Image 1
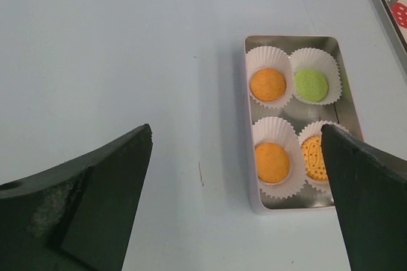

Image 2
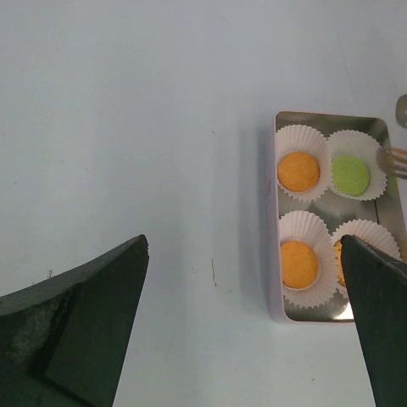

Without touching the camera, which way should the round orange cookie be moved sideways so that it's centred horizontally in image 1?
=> Left
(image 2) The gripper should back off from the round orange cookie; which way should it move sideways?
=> Left
